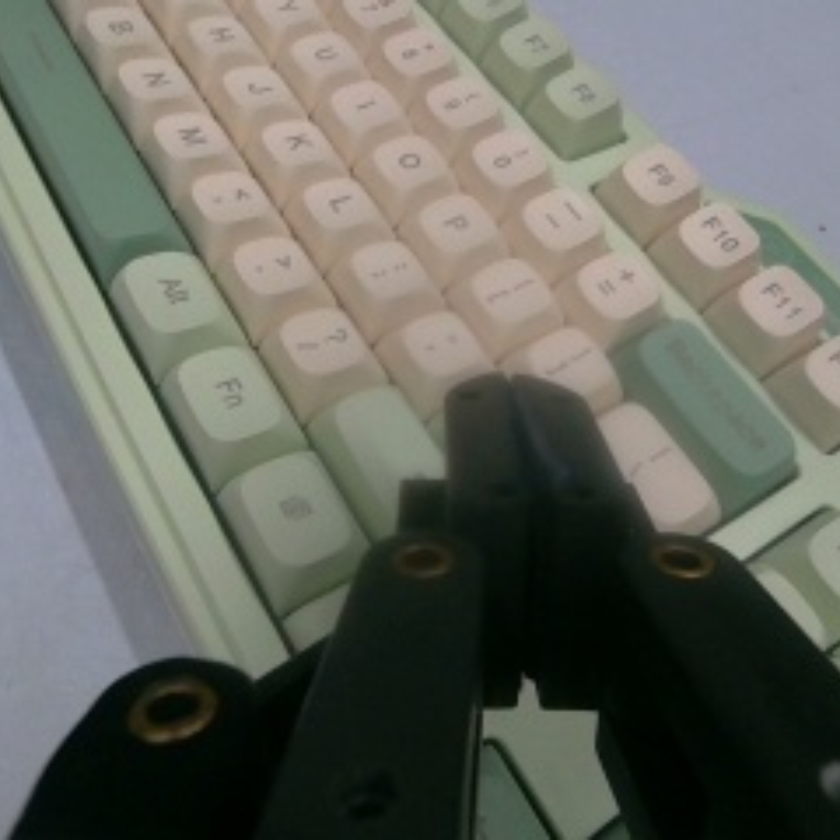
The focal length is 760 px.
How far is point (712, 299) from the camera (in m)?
0.15
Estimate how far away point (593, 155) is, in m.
0.17
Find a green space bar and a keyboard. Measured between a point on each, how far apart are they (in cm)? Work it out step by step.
Green space bar: pixel (120, 218), depth ≈ 14.1 cm
Keyboard: pixel (341, 204), depth ≈ 15.0 cm
Gap in the image plane ≈ 4.0 cm
Depth gap = 15.0 − 14.1 = 0.9 cm
Total distance = √(gap in the image plane² + depth gap²) = √(4.0² + 0.9²) = 4.1 cm
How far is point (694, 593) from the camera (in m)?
0.07
